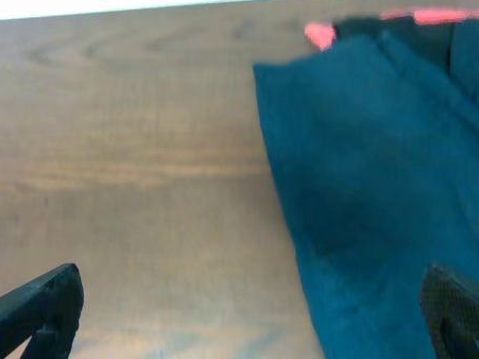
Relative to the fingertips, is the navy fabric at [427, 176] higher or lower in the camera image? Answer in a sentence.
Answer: The navy fabric at [427, 176] is higher in the camera image.
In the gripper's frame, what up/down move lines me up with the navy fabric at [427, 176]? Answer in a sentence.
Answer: The gripper's vertical error to the navy fabric at [427, 176], expressed in its own frame, is 0.103m down.
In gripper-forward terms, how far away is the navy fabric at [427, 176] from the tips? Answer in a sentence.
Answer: The gripper's remaining advance to be level with the navy fabric at [427, 176] is 0.282m.
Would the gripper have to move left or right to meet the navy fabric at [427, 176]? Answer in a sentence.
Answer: Horizontally, the navy fabric at [427, 176] is offset from the gripper to the right.
